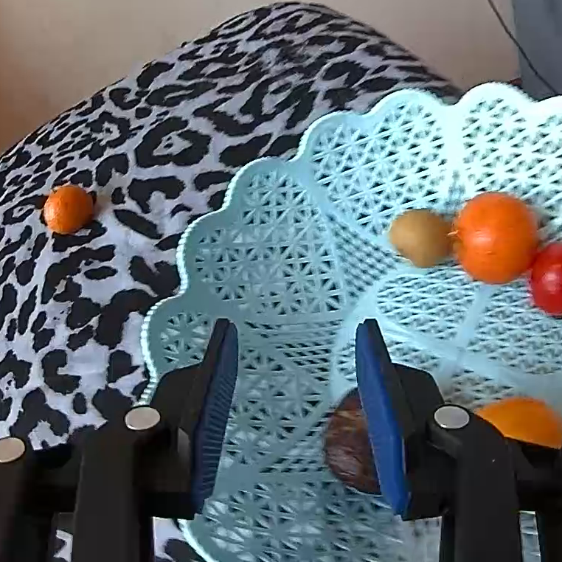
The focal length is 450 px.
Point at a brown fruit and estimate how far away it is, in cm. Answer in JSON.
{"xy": [417, 234], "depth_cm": 18.8}
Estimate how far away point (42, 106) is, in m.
1.10
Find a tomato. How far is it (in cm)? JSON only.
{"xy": [561, 264], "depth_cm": 15.2}
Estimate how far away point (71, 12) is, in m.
0.96
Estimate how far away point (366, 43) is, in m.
0.37
